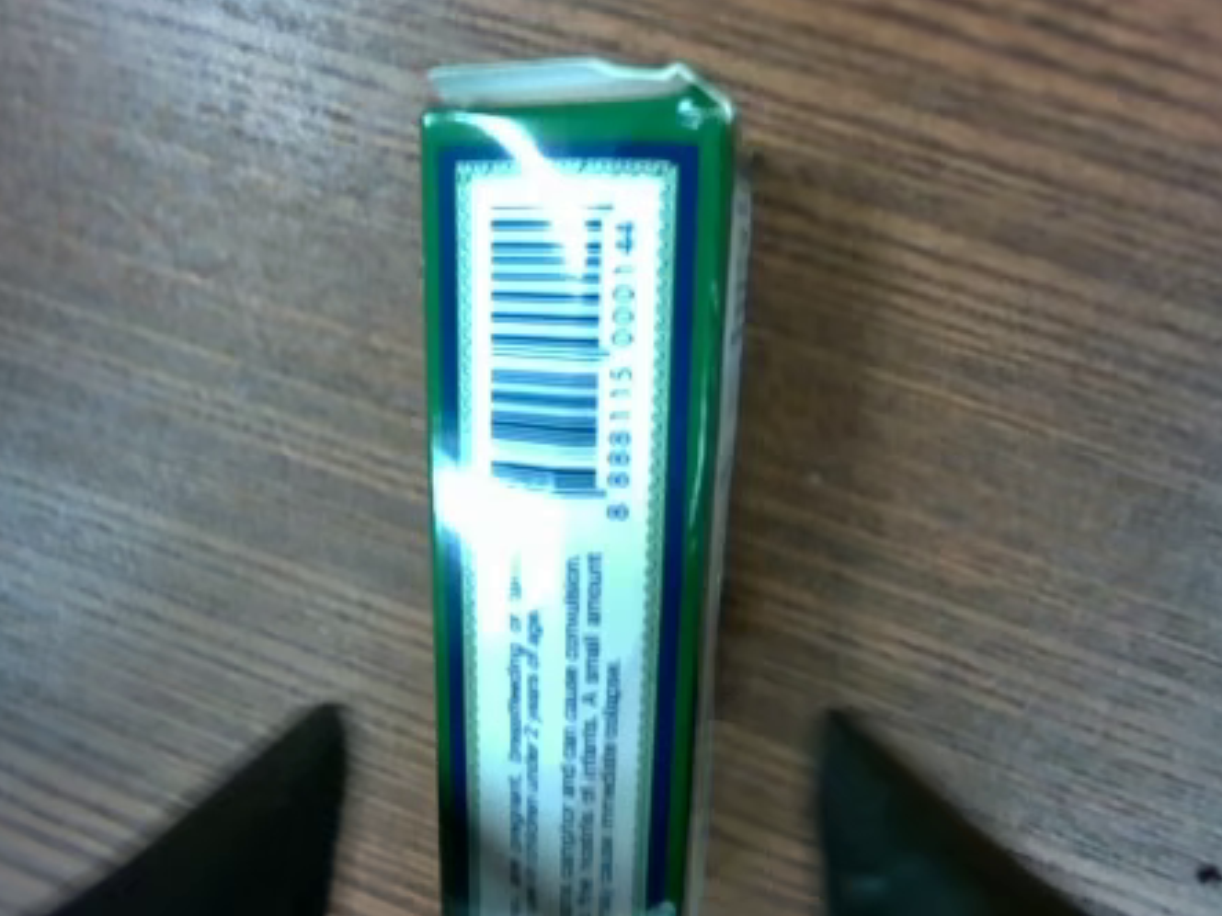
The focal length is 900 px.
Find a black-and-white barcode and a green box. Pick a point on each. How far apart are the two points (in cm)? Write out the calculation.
Black-and-white barcode: pixel (547, 354), depth ≈ 7.2 cm
Green box: pixel (583, 188), depth ≈ 6.9 cm
Offset across the image ≈ 1.3 cm
Depth offset = 7.2 - 6.9 = 0.3 cm
Distance = √(offset across the image² + depth offset²) = √(1.3² + 0.3²) = 1.3 cm
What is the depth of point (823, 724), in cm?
8.7
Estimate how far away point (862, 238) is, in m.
0.098
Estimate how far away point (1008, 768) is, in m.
0.108
